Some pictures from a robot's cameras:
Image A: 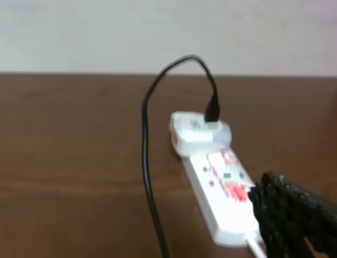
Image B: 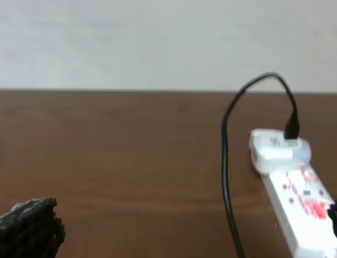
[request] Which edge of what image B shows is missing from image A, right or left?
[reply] Left
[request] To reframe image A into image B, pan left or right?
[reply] Left
